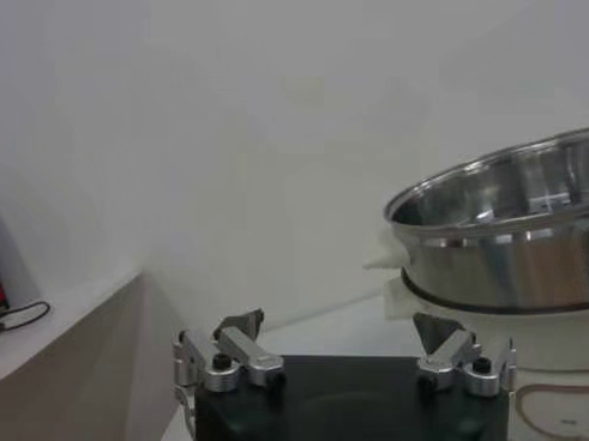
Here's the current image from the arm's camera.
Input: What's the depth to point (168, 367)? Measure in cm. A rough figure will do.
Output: 80 cm
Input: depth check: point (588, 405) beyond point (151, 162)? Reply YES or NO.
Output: NO
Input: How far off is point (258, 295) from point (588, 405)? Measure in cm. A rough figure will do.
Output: 56 cm
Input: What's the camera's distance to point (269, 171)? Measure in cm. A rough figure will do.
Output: 71 cm
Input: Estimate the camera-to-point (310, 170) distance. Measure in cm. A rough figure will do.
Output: 71 cm
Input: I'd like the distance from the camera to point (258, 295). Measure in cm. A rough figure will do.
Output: 76 cm
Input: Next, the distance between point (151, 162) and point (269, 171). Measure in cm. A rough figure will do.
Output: 21 cm
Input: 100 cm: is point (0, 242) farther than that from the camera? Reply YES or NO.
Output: NO
